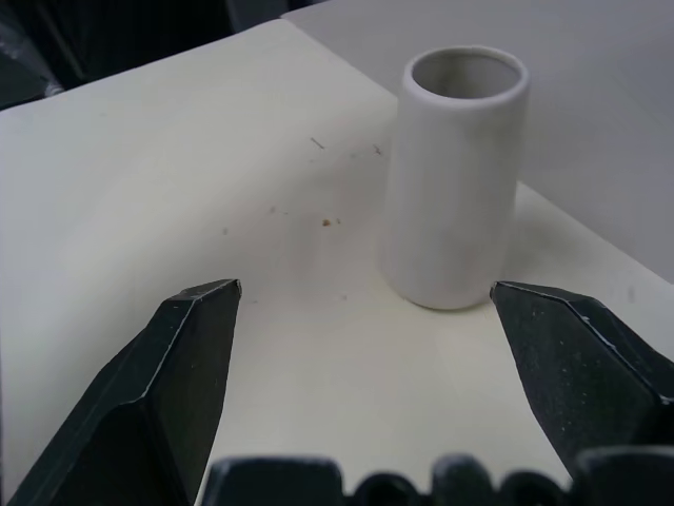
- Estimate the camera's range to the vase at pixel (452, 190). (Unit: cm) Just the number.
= 20.9
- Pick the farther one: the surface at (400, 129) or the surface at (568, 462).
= surface at (400, 129)
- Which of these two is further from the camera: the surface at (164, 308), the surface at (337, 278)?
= surface at (337, 278)
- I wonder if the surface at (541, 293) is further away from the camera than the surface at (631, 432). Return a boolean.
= true
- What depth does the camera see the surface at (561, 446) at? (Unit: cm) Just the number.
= 7.6
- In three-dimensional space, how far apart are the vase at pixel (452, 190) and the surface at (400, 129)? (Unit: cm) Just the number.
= 4.0
